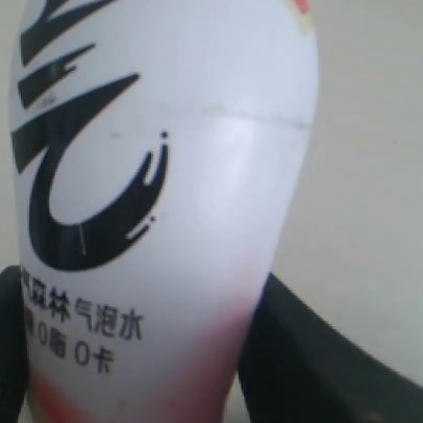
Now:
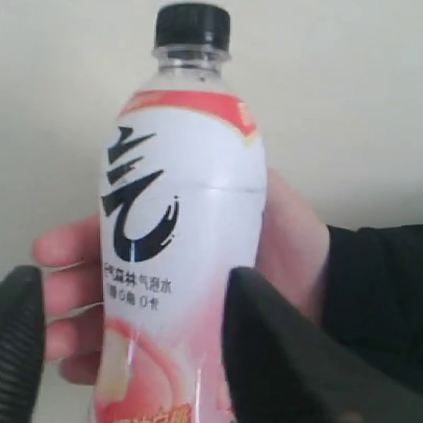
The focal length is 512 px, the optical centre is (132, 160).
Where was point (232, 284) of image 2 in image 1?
on the gripper
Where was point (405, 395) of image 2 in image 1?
on the gripper
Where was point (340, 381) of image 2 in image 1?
on the gripper
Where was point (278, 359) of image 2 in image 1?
on the gripper
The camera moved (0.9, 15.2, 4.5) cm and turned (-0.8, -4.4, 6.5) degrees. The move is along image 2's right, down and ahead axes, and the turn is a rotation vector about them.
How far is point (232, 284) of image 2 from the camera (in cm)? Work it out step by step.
Same point in image 1: it moves with the camera, so can't triangulate
Depth by eye ≈ 10.9 cm
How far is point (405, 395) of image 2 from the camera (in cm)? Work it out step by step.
Same point in image 1: it moves with the camera, so can't triangulate
Depth by eye ≈ 7.0 cm
